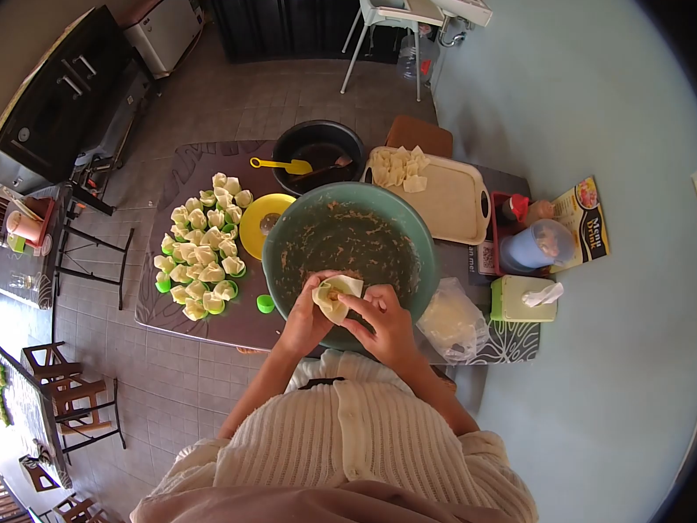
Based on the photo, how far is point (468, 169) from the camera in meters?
0.743

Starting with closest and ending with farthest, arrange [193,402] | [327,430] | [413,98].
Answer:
[327,430]
[193,402]
[413,98]

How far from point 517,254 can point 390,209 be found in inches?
14.67

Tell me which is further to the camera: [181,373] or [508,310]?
[181,373]

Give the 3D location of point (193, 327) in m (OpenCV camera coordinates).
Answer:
(-0.403, 0.172, 0.610)

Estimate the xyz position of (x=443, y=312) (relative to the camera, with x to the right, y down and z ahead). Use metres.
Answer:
(0.229, 0.118, 0.611)

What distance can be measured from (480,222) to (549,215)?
216mm

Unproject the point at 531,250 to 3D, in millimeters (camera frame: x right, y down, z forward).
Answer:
(457, -30, 558)

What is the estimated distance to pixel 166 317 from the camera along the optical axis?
602mm

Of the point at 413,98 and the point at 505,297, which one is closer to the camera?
the point at 505,297

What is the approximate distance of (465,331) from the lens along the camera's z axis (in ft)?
1.694

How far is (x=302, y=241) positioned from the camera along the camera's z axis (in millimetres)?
647

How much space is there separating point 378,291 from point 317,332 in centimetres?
11.9

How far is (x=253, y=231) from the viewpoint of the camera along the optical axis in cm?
66.1

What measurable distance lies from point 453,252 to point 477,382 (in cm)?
66.4

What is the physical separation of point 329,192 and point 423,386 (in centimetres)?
42.8

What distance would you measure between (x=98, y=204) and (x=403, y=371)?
7.254 ft

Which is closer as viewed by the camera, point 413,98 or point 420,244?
point 420,244

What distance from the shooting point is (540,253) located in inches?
20.83

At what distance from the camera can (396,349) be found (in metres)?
0.324

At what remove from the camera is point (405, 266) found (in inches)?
25.37

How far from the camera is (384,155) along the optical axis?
0.715 meters

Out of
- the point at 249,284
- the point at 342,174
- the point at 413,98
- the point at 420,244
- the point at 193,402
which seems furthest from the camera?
the point at 413,98
